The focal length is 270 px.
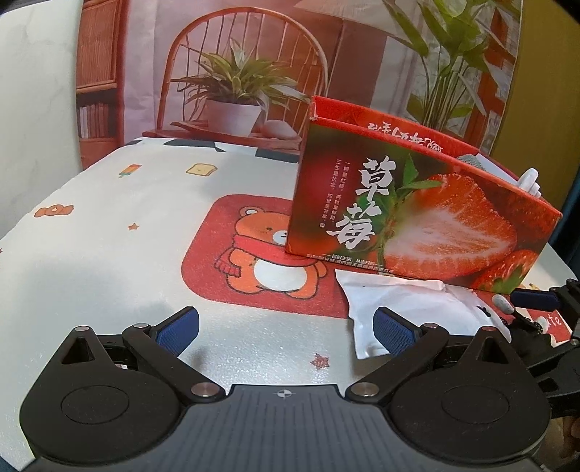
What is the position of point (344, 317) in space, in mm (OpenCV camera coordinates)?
(47, 59, 207)

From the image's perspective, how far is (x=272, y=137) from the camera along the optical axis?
0.65 m

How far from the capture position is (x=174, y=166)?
1.282 feet

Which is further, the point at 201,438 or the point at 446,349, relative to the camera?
the point at 446,349

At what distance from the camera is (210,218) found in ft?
0.95

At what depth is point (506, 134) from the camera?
20.99 inches

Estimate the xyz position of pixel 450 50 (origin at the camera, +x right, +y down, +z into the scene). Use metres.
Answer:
(0.412, -0.482, 0.450)

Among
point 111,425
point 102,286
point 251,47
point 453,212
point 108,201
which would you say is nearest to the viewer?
point 111,425

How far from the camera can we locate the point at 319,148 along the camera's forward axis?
0.20 m

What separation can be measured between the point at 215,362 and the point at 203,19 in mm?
703

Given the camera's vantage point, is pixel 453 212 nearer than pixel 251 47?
Yes

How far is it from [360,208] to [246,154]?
31.6 cm

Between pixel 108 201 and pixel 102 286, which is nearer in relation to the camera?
pixel 102 286

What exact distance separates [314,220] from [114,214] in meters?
0.22

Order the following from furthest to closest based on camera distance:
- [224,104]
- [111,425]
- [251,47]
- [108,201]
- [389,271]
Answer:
[224,104] → [251,47] → [108,201] → [389,271] → [111,425]

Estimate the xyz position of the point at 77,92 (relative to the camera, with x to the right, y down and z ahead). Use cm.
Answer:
(-64.5, -46.6, 54.5)

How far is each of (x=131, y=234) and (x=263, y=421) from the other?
250mm

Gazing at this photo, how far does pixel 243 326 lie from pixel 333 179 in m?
0.13

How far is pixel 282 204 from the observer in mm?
336

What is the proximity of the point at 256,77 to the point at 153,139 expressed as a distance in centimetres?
28.0

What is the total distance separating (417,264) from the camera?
246 millimetres

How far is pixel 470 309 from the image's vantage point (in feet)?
0.64

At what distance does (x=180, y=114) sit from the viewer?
0.61 meters
